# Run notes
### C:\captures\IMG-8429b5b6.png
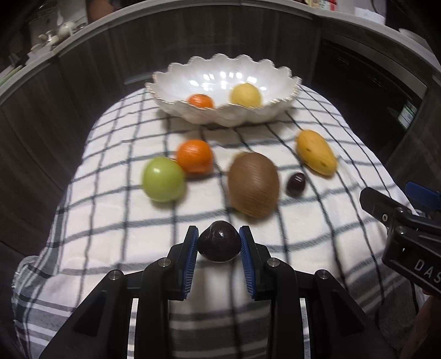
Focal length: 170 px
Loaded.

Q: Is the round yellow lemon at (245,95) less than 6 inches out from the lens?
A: No
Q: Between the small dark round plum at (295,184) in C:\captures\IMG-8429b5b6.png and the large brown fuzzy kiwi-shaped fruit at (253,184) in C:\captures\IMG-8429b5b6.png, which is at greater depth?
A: small dark round plum
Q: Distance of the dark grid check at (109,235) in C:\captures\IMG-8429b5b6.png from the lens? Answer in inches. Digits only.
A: 6.4
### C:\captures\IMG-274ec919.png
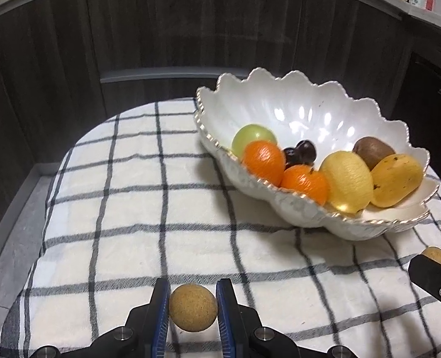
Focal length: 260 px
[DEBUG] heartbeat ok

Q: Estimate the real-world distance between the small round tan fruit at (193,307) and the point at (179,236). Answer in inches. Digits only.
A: 4.6
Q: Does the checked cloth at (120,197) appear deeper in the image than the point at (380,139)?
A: No
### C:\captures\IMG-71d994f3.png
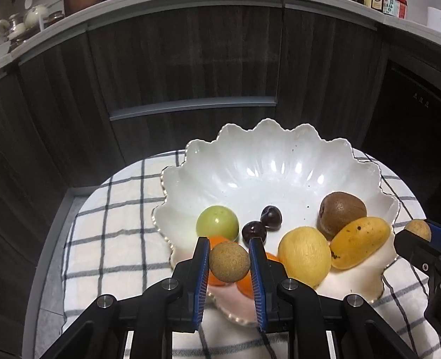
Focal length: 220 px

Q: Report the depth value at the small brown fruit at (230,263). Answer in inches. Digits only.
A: 4.1
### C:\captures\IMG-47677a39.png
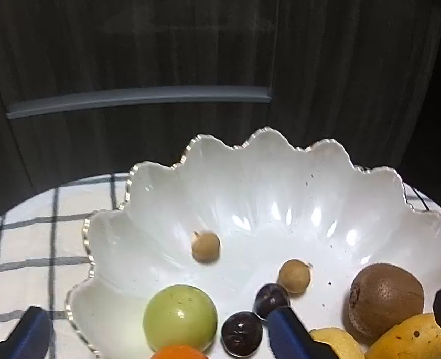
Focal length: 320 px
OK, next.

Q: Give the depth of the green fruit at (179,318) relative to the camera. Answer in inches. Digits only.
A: 6.7
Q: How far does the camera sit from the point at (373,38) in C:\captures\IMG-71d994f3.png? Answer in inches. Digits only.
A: 19.3
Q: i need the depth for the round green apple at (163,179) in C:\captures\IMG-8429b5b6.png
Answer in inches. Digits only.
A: 6.3
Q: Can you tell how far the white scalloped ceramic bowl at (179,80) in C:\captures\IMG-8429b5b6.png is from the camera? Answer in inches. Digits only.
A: 12.6
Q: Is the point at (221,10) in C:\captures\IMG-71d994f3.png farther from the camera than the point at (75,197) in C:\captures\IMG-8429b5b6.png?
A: Yes
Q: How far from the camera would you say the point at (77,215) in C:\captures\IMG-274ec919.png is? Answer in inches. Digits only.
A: 8.6
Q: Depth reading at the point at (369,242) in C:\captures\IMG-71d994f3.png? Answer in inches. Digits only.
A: 6.9
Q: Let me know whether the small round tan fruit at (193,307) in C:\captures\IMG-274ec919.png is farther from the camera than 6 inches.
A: No
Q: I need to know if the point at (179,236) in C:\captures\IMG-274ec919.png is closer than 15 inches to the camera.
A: Yes
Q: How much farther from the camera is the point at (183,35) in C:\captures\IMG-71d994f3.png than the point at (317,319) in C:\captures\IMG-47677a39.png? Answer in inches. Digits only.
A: 11.9
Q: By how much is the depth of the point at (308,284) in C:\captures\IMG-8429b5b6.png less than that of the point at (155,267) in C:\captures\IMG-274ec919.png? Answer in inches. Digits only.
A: 4.9
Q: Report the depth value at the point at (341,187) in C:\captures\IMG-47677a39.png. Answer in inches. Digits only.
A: 11.4
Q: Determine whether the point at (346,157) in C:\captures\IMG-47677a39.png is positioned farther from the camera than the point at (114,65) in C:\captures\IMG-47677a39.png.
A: No
